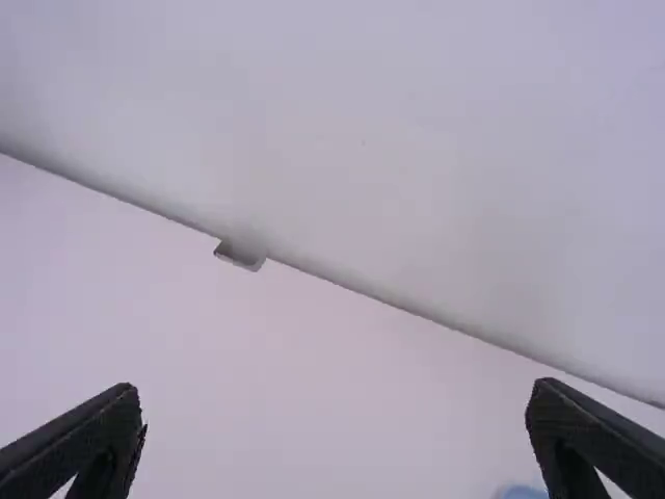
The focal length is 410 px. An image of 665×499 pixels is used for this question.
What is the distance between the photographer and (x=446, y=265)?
1.591 feet

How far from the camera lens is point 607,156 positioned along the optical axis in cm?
34.8

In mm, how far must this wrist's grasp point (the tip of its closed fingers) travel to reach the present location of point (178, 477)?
332

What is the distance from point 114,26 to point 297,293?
0.356 metres

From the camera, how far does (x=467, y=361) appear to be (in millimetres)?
493

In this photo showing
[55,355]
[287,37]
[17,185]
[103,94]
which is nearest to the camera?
[287,37]

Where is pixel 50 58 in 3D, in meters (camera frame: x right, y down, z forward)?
(-0.339, -0.234, 0.482)

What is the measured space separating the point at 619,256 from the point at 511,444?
0.734ft

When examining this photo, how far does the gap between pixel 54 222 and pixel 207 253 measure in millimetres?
197

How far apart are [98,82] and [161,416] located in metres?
0.390

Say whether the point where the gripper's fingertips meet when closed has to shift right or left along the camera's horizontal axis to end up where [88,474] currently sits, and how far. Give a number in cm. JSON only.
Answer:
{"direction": "left", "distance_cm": 5.0}

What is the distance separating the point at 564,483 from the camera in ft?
0.265

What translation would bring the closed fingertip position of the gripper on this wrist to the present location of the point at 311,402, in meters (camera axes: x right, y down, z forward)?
(-0.024, 0.119, 0.326)

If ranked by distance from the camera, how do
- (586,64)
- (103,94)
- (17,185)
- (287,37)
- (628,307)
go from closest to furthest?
(586,64) < (287,37) < (628,307) < (103,94) < (17,185)

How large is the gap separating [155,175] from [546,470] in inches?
22.31

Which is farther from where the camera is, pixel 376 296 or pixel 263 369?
pixel 376 296

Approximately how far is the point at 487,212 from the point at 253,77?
10.93 inches

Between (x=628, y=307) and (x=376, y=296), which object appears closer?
(x=628, y=307)

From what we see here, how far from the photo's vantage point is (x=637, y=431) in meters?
0.066

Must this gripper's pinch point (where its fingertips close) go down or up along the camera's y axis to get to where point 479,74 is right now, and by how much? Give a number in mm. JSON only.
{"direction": "up", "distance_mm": 186}

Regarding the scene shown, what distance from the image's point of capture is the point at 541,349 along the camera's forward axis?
519 mm

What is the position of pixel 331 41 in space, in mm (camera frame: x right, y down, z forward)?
(-2, -191, 362)

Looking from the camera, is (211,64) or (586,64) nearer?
(586,64)

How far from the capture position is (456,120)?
0.371m

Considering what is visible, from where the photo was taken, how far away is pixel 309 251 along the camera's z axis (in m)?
0.546

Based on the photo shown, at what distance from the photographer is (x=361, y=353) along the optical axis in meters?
0.472

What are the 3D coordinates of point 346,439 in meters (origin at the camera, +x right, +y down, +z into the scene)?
(0.013, 0.183, 0.401)
